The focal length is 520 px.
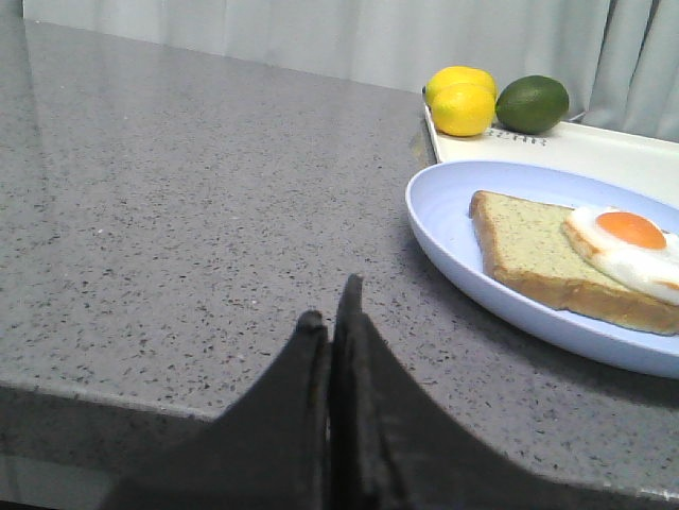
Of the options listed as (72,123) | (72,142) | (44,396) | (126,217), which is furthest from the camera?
(72,123)

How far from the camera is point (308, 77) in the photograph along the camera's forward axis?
72.6cm

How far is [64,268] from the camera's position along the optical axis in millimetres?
247

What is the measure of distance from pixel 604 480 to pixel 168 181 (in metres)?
0.29

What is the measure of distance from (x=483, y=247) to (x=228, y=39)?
56.6 cm

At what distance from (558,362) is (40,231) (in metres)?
0.27

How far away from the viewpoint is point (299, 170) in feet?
1.34

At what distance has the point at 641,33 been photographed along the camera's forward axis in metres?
0.70

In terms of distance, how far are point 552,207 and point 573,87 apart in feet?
1.53

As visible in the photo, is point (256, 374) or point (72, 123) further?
point (72, 123)

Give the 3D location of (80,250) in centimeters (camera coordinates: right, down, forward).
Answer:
(-13.1, 0.9, 26.3)

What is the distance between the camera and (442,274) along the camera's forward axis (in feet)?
0.91

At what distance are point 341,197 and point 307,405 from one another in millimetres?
303

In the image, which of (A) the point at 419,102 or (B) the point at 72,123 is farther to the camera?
(A) the point at 419,102

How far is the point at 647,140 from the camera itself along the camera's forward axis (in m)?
0.66

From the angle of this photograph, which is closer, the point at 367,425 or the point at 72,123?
the point at 367,425

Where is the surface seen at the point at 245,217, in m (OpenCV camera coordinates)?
(-0.059, -0.009, 0.323)

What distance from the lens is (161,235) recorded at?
0.29 meters

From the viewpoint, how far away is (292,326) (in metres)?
0.23

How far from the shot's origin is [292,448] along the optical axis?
0.06 meters

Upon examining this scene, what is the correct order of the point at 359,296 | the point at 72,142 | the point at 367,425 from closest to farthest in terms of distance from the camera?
the point at 367,425, the point at 359,296, the point at 72,142

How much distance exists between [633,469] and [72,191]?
31.7 centimetres

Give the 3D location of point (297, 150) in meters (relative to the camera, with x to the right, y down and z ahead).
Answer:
(-0.037, -0.070, 0.451)
